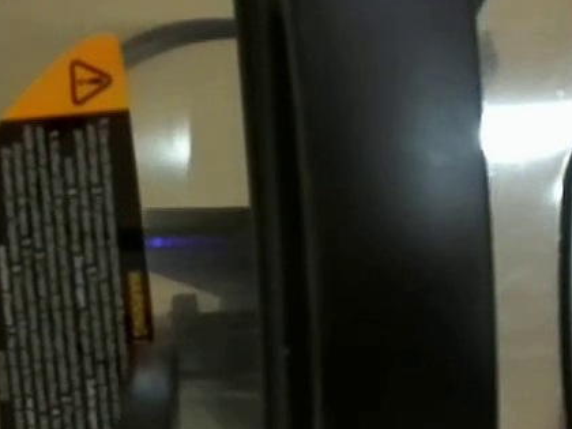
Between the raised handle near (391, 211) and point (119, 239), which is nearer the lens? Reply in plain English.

When point (119, 239) and the raised handle near (391, 211) are compared by distance to the camera, the closer is the raised handle near (391, 211).

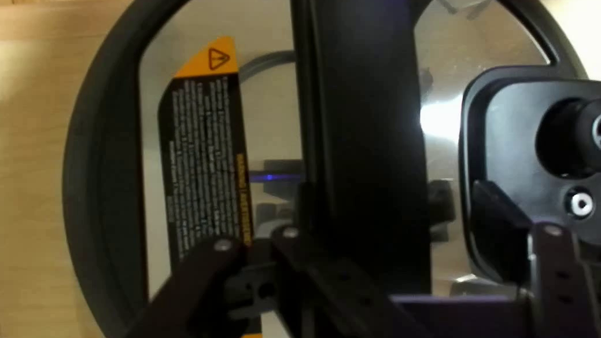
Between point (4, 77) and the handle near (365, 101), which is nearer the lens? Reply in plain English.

When the handle near (365, 101) and point (4, 77) are compared by distance to the camera, the closer is the handle near (365, 101).

